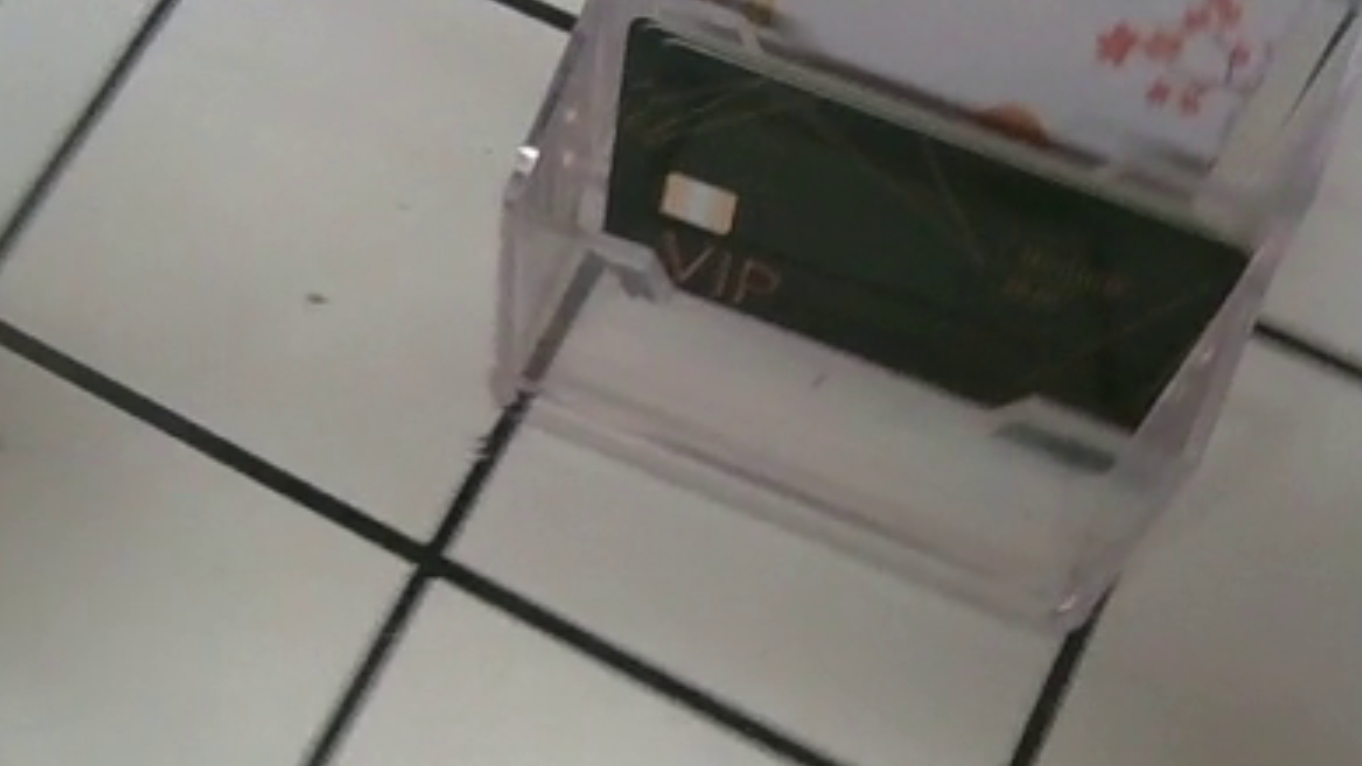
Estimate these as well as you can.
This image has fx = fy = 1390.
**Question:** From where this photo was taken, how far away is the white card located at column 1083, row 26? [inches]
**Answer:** About 7.7 in from the camera.

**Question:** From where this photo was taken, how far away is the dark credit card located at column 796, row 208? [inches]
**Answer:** About 8.2 in from the camera.

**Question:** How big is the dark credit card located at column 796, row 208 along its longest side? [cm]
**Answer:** Around 9.0 cm long.

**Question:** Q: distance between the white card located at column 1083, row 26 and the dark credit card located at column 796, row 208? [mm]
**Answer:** About 48 mm, straight-line.

